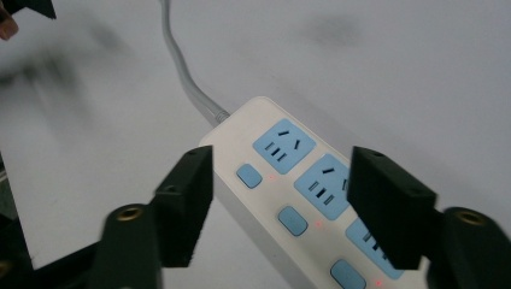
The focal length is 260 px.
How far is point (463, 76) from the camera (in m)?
0.218
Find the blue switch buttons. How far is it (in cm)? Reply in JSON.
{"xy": [250, 176], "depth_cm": 17.8}
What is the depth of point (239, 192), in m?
0.175
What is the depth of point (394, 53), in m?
0.243
